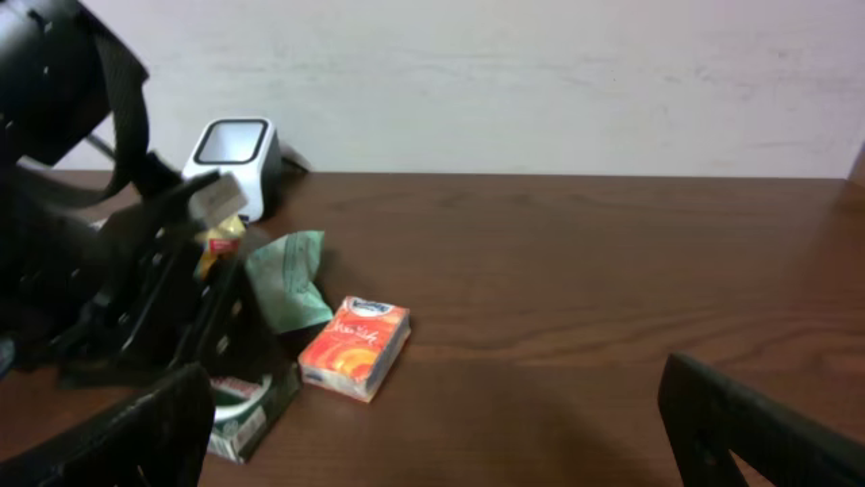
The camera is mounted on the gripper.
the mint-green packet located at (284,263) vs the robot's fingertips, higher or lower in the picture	Higher
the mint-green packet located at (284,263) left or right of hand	Left
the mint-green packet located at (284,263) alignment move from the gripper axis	4.8 inches left, 3.8 inches down
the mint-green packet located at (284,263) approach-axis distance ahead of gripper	9.9 inches
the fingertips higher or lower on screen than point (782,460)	Higher
